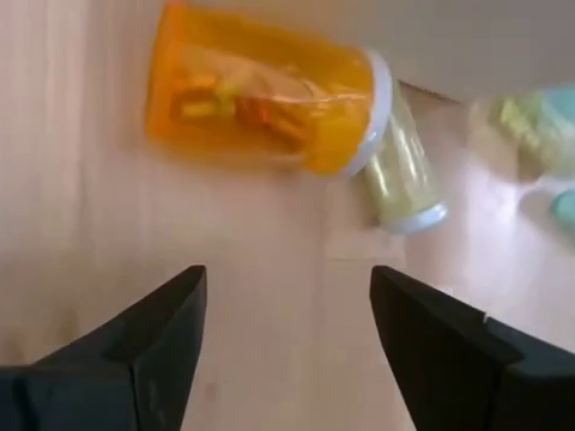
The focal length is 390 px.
the point at (120, 322) distance from viewpoint (m): 0.07
camera depth of the point at (574, 66) (m): 0.15
the point at (473, 196) to the point at (54, 285) depth separation (m): 0.11
which nearer the point at (34, 77) or the point at (261, 247): point at (34, 77)
the point at (538, 34) camera distance (m): 0.13
true distance the point at (120, 322) to the point at (538, 34) (m): 0.15
